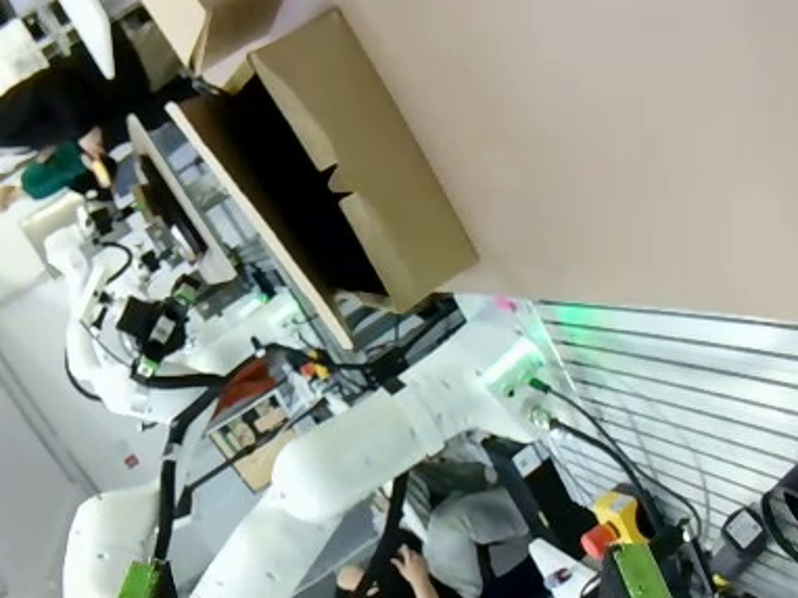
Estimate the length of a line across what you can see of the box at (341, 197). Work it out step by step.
True span ≈ 23.8 cm
Opposite edges: (251, 56), (411, 306)
Span in pixels = sqrt((411 - 251)^2 + (306 - 56)^2) = 297 px
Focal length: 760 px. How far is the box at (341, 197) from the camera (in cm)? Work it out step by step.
Depth = focal length * true span / span in pixels = 760 * 23.8 / 297 = 60.9 cm
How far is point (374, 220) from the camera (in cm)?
59.3
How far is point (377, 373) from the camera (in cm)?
264.5
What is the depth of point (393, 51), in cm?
52.4
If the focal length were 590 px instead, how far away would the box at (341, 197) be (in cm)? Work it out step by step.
Depth = focal length * true span / span in pixels = 590 * 23.8 / 297 = 47.3 cm
